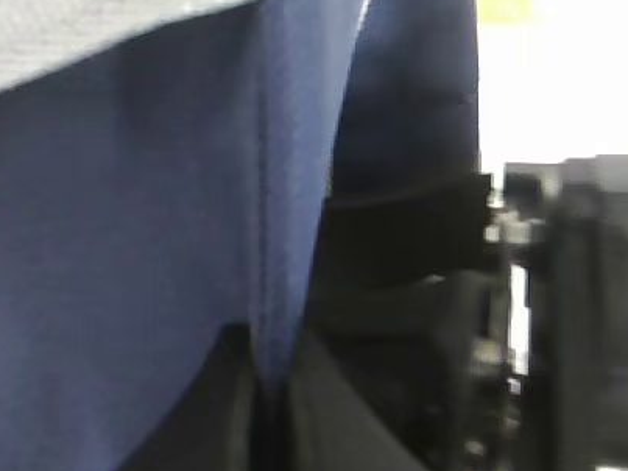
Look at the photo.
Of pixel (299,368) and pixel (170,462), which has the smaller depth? The closer one is pixel (170,462).
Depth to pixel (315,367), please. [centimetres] Roughly 10.5 cm.
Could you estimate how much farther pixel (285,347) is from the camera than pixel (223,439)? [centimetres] 2.2 cm behind.
